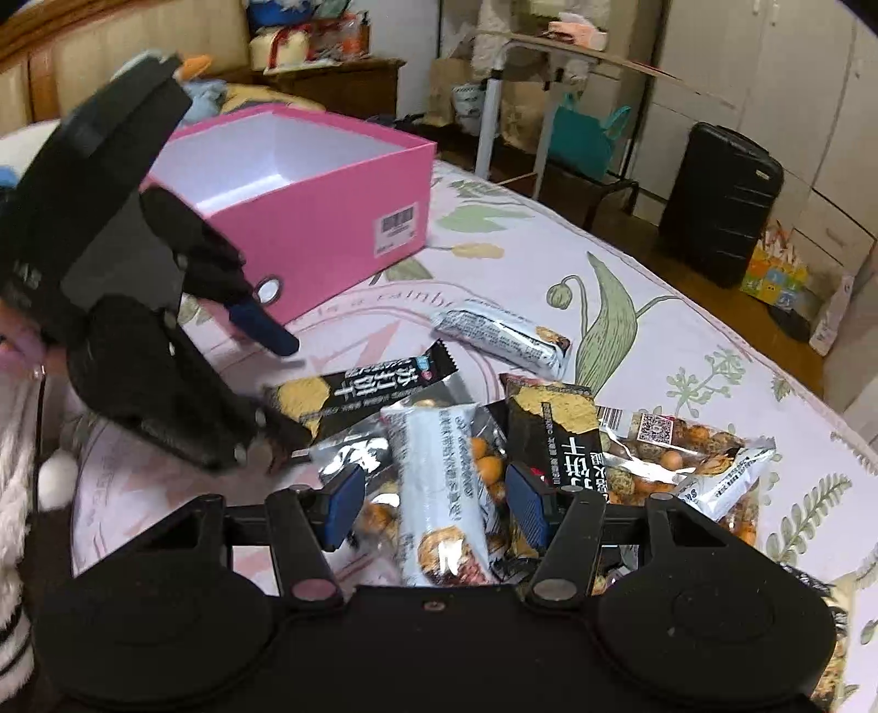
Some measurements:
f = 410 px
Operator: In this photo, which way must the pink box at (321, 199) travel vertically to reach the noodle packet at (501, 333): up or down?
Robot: down
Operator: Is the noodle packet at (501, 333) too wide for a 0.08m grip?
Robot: no
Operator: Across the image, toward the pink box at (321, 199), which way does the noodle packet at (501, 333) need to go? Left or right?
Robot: left
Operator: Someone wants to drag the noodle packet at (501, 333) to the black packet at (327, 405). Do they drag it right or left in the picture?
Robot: left
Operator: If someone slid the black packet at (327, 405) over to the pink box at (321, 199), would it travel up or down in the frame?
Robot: up
